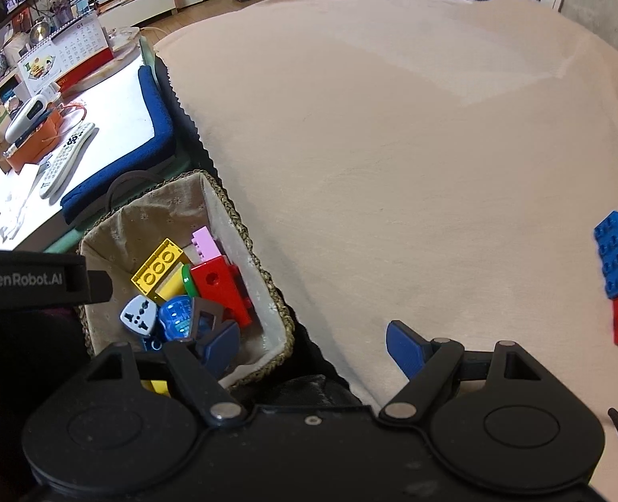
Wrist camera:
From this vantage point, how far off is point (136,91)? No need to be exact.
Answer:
About 47cm.
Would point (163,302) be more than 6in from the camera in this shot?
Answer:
Yep
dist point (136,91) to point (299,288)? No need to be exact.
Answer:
roughly 56cm
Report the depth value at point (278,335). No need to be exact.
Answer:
About 23cm from the camera.
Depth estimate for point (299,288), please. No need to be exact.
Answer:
Its depth is about 21cm.
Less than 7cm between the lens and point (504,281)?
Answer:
Nope
